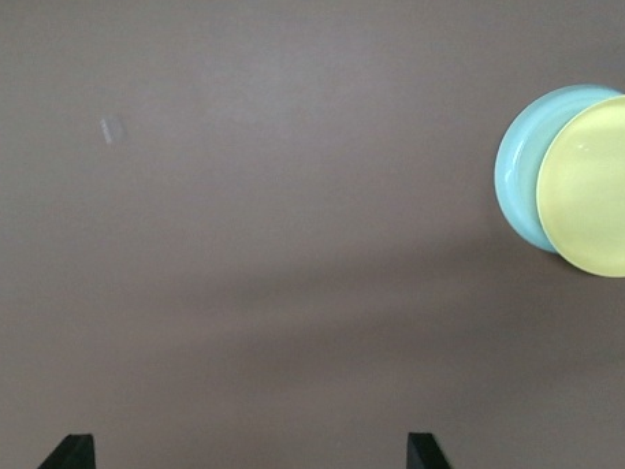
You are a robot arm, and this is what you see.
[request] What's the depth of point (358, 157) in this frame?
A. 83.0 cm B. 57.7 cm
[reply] B
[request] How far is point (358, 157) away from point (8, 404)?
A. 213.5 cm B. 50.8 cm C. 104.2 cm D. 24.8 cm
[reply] B
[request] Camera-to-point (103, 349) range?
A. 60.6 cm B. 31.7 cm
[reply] A
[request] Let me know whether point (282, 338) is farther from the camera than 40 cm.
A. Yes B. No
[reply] A
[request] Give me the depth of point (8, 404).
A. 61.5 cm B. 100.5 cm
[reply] A
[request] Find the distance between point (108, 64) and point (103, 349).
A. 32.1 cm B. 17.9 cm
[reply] A
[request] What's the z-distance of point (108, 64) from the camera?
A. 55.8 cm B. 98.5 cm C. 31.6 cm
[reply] A
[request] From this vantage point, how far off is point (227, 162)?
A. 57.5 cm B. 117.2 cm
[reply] A
